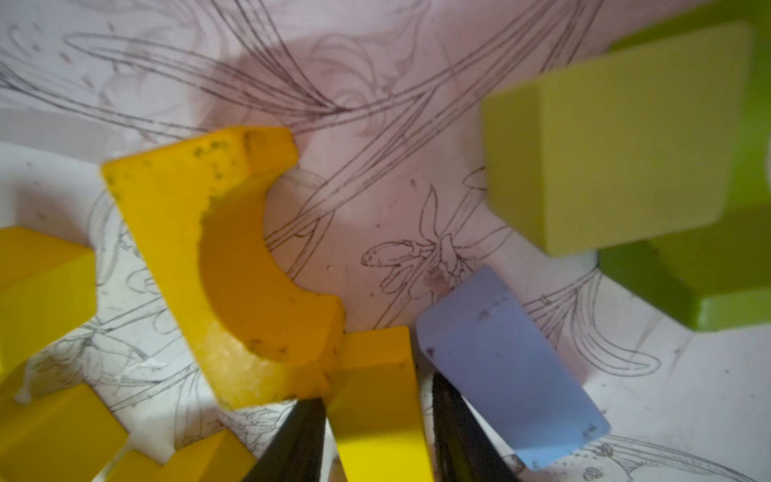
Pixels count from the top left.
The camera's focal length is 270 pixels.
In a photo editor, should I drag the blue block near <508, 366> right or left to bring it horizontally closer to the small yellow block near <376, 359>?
left

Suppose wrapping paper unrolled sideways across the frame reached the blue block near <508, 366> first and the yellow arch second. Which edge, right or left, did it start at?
right

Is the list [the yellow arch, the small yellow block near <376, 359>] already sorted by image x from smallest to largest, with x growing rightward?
yes

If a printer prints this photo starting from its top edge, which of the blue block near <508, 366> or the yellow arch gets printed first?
the yellow arch

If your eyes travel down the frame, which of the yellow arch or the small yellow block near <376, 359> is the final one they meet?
the small yellow block

